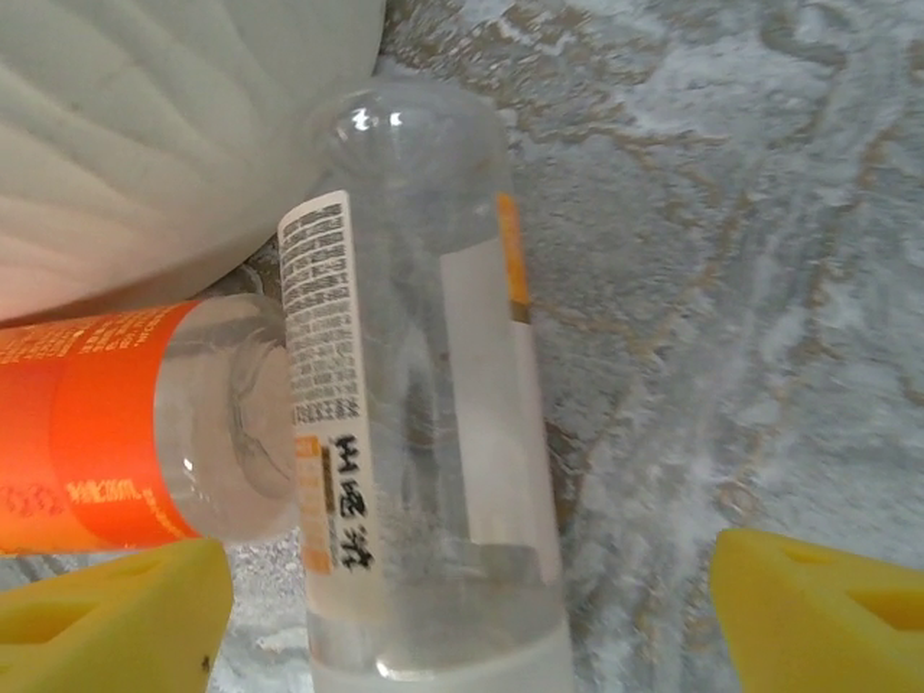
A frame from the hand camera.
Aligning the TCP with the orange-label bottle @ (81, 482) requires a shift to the left.
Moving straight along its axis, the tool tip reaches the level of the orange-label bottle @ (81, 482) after 1.9 cm.
